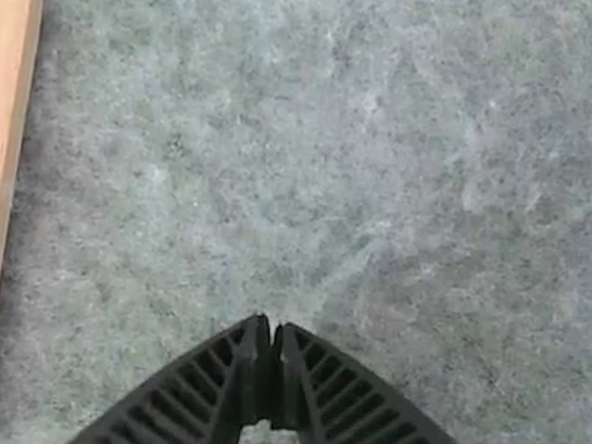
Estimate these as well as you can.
Guess how far pixel (75, 121) is from the lens. Answer in inches.
Around 6.7 inches

How far into the scene is pixel (343, 108), counting from the camera in inches?
Around 7.1 inches

Give the 3D distance separating pixel (272, 234) and pixel (343, 108). Answer in inches.
Around 1.6 inches

Say whether pixel (272, 234) is located less than 9.4 inches from the camera that shot this.
Yes

Quick one: depth of pixel (430, 407) in inches?
Around 6.6 inches

Estimate the distance from the camera to pixel (291, 46). Answer in inches.
Around 7.2 inches

